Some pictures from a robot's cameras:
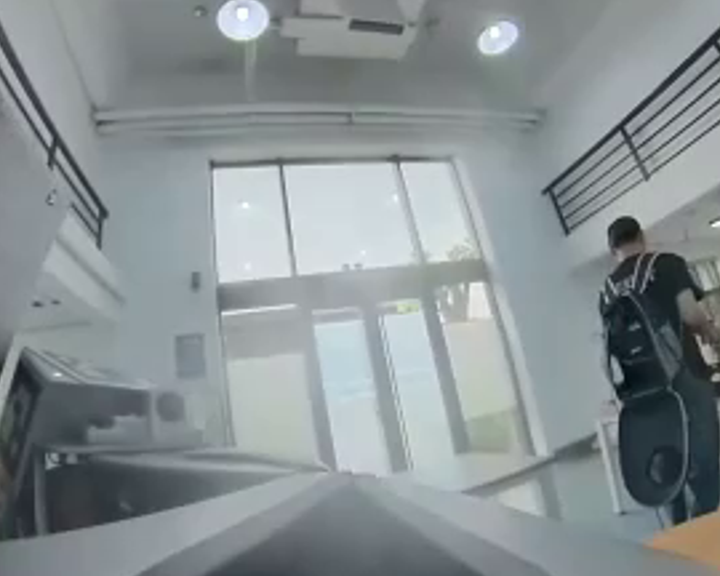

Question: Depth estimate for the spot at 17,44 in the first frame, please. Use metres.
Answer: 2.83 m

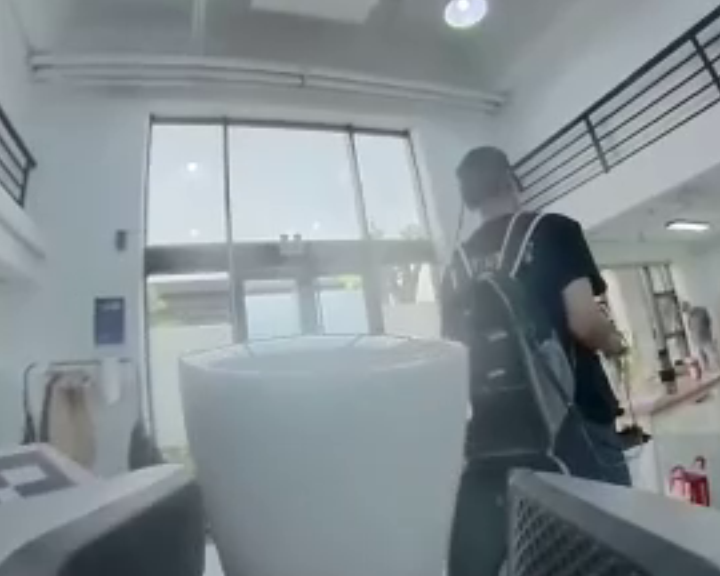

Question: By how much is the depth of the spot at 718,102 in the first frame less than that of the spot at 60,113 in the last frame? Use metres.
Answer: 0.77 m

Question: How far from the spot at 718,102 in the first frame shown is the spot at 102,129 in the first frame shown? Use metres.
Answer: 8.74 m

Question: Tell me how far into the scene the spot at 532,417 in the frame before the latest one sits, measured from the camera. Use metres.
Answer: 6.12 m

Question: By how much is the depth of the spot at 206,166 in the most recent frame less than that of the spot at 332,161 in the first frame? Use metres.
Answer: 1.20 m

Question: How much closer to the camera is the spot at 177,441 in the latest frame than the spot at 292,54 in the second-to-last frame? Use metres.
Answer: 1.08 m

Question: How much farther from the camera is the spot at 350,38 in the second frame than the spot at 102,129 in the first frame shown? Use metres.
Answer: 0.82 m

